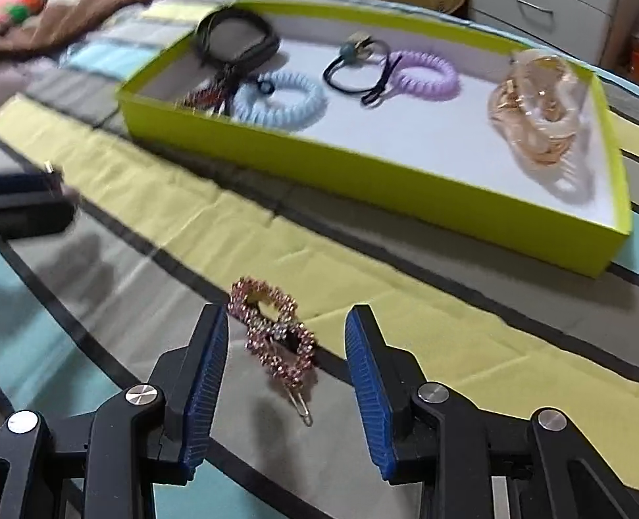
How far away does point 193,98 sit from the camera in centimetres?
23.2

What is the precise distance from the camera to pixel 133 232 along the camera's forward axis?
184 millimetres

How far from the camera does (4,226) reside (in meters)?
0.12

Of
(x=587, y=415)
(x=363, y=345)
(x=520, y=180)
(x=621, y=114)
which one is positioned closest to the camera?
(x=363, y=345)

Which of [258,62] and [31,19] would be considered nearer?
[258,62]

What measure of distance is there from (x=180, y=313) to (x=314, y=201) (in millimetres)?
81

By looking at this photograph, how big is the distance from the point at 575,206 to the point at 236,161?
0.599 ft

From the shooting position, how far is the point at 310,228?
0.598 ft

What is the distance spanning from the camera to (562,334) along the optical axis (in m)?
0.15

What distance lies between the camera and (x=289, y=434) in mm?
133

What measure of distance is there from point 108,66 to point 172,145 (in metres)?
0.16

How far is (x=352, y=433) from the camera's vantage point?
0.436ft

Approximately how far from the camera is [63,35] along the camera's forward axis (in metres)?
0.47

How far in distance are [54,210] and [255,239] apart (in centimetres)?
8.9

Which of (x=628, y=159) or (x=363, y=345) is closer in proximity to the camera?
(x=363, y=345)

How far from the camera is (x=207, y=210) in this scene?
0.622 ft

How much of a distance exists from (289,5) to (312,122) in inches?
4.94

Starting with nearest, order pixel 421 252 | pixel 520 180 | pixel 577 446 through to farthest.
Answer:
1. pixel 577 446
2. pixel 421 252
3. pixel 520 180

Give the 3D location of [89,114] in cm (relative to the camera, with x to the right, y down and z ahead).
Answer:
(-16.6, -10.3, 24.6)

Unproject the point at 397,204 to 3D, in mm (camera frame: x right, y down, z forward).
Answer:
(35, -24, 179)

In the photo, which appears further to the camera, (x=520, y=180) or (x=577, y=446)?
(x=520, y=180)

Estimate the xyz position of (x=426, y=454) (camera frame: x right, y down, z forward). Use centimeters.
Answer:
(2.1, 3.9, 7.1)

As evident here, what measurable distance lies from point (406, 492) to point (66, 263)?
182 mm
